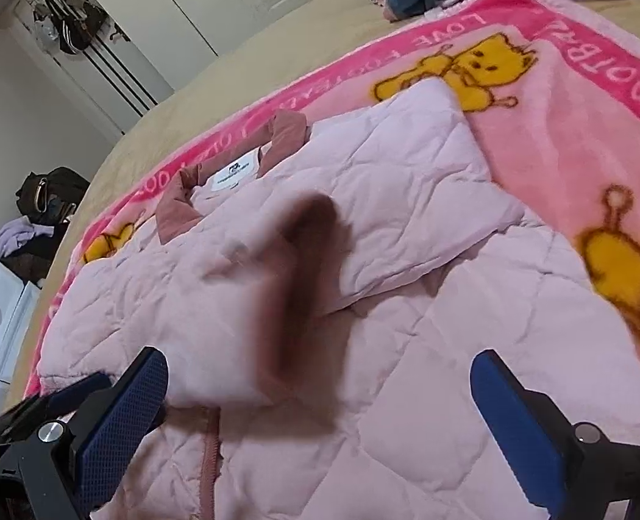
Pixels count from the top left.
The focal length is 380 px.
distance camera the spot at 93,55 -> The spot at 93,55 appears at a camera distance of 2377 millimetres.
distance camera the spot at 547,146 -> The spot at 547,146 appears at a camera distance of 264 millimetres.
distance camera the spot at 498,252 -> The spot at 498,252 appears at a camera distance of 211 millimetres.
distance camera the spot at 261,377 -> The spot at 261,377 appears at a camera distance of 212 millimetres.
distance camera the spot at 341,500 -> The spot at 341,500 appears at a camera distance of 168 millimetres.
